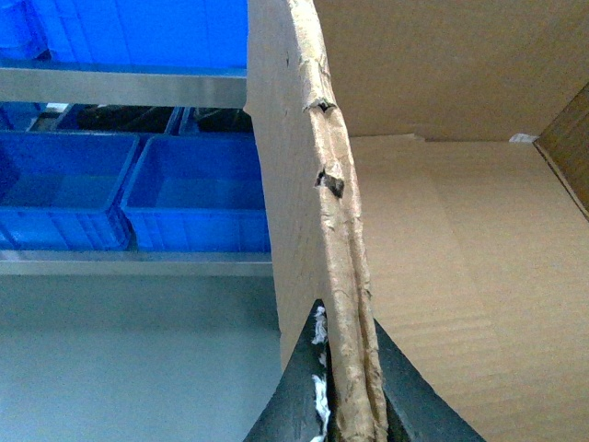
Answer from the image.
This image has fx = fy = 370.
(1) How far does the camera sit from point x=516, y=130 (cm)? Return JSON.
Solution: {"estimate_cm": 37.9}
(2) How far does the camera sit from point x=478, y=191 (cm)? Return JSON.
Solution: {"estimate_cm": 35.2}
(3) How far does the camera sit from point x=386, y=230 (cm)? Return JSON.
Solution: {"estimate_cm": 31.4}
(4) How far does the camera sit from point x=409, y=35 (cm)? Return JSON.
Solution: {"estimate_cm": 27.4}
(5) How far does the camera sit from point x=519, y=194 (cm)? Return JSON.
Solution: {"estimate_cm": 35.6}
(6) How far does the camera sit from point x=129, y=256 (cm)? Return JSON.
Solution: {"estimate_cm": 100.1}
